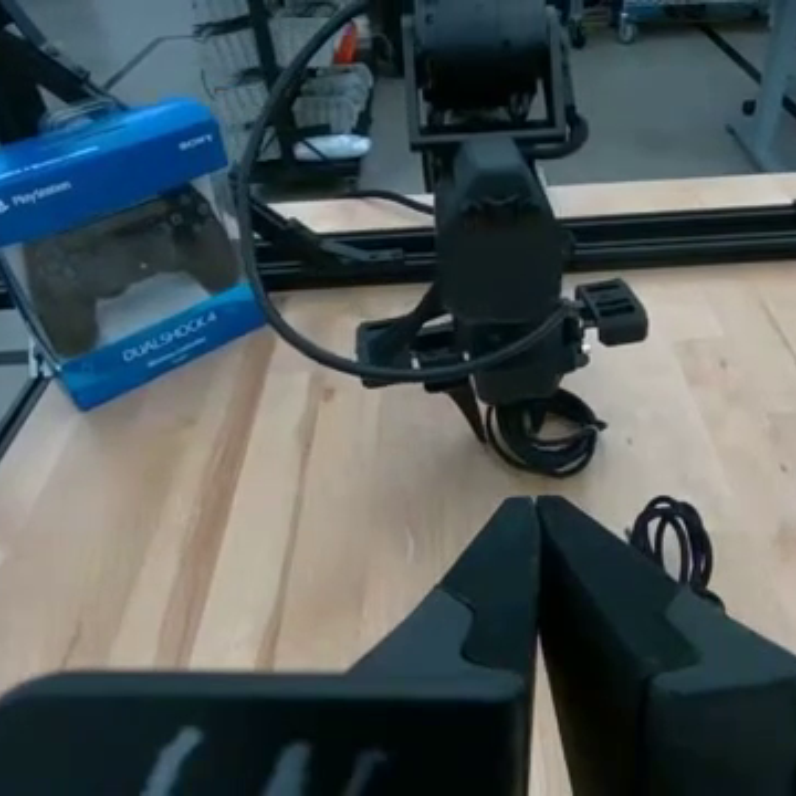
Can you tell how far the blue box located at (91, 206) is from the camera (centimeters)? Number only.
47.7

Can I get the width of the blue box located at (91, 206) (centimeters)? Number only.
15.3

